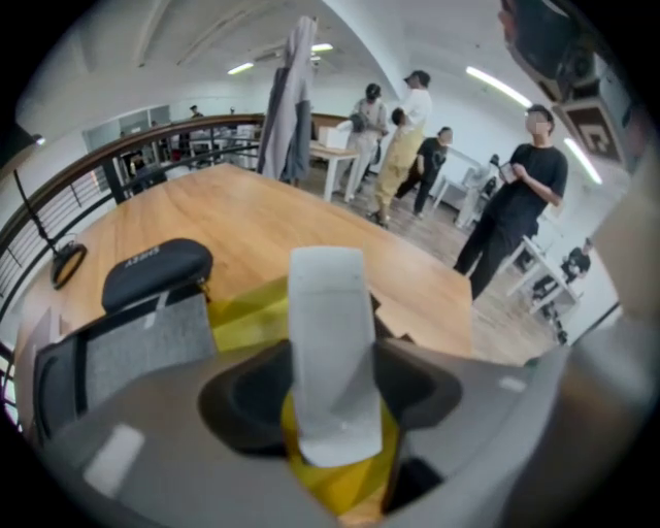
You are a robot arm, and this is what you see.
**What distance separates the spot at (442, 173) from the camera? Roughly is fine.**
286 cm.

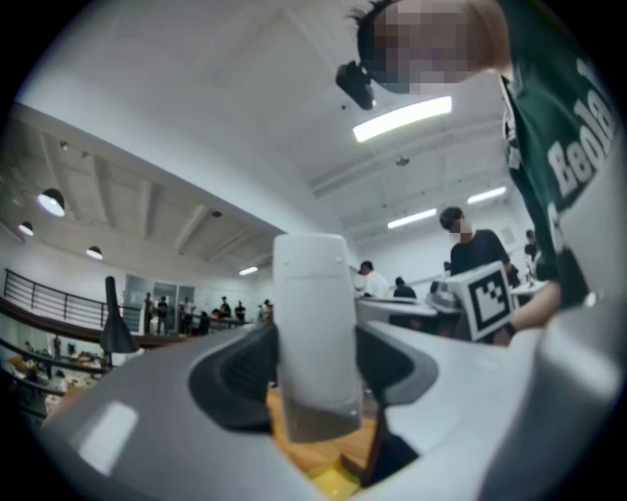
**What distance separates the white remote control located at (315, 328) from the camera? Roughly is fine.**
9 cm.

